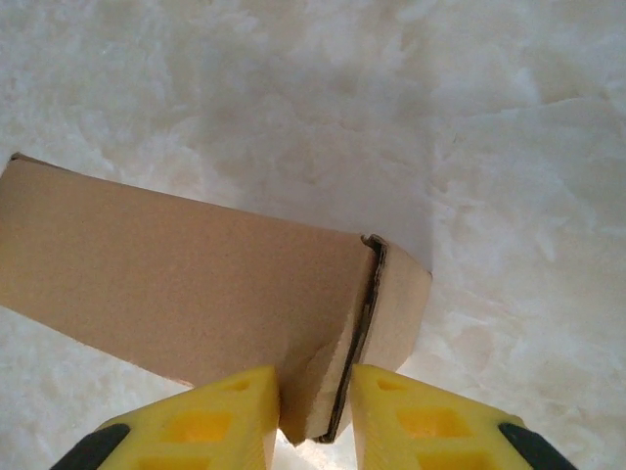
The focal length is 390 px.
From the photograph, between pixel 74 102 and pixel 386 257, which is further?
pixel 74 102

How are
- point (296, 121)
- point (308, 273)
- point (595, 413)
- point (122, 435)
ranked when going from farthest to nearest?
point (296, 121)
point (595, 413)
point (308, 273)
point (122, 435)

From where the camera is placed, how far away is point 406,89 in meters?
0.25

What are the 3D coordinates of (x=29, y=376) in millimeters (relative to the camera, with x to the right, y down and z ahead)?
(-255, 123, 342)

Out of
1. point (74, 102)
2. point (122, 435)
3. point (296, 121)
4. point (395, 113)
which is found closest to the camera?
point (122, 435)

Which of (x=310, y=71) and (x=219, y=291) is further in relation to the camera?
(x=310, y=71)

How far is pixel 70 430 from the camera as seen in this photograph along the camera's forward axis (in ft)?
1.04

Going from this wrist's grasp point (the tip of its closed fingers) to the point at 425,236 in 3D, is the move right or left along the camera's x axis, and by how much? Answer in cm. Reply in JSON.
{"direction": "right", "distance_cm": 6.8}

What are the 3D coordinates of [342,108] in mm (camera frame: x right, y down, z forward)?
(21, -91, 267)

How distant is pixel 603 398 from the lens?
194 mm

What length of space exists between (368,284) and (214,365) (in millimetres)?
45

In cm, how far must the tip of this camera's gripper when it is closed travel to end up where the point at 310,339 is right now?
1.1

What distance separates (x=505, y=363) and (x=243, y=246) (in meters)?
0.18

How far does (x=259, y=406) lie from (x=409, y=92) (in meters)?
0.23

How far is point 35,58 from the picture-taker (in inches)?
15.84

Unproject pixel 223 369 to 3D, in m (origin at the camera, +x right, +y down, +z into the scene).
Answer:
(-0.023, 0.034, 0.099)

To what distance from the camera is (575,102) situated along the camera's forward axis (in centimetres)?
21.6

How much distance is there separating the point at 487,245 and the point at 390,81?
124 mm

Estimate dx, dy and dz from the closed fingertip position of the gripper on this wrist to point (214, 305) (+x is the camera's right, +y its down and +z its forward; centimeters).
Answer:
(-2.7, -1.7, 1.1)

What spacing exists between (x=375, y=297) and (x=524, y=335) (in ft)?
0.51

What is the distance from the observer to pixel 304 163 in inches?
10.71

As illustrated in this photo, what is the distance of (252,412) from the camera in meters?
0.07

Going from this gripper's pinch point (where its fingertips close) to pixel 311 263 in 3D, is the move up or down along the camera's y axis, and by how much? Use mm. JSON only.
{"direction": "up", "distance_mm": 29}

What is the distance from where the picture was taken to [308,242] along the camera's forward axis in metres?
0.10

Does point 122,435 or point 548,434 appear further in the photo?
point 548,434

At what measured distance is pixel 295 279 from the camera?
0.325 feet

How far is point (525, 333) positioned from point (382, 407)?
0.579 ft
